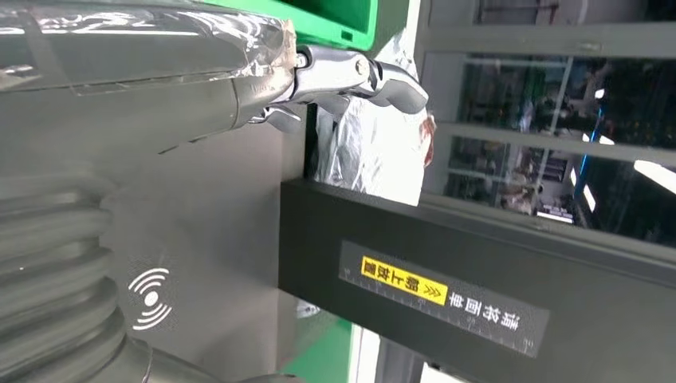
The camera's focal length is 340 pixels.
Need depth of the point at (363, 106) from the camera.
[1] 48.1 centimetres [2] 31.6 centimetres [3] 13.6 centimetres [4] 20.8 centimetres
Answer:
1
